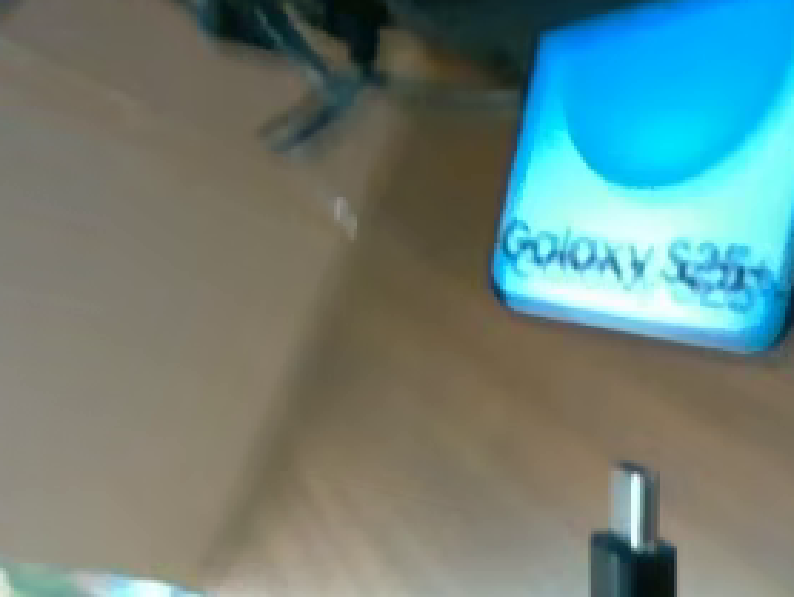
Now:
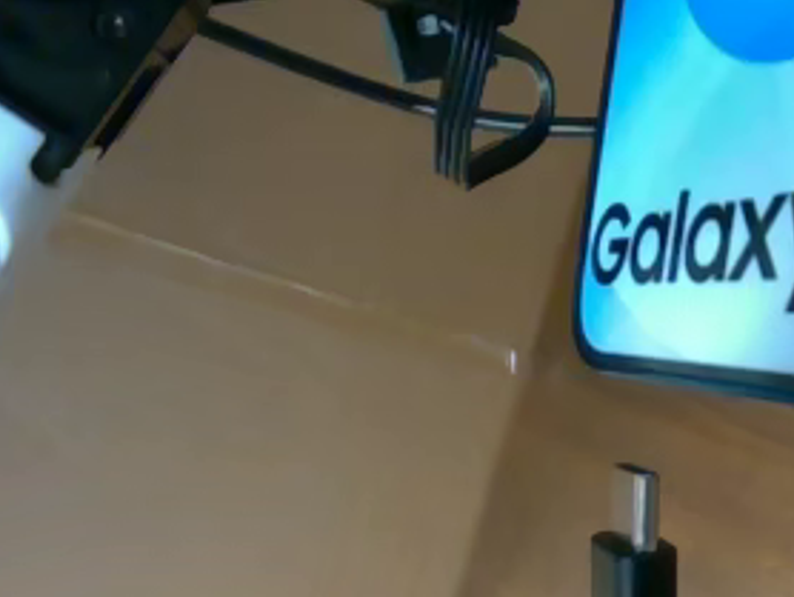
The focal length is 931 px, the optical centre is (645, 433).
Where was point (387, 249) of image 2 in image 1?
[223, 78]
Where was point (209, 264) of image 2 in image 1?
[20, 58]
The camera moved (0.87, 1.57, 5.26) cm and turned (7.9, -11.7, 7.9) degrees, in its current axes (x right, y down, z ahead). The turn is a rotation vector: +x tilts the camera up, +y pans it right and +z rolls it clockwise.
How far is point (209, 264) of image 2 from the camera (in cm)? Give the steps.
In image 1: (20, 58)
Lens distortion: too large to triangulate
Depth by eye ≈ 75.5 cm
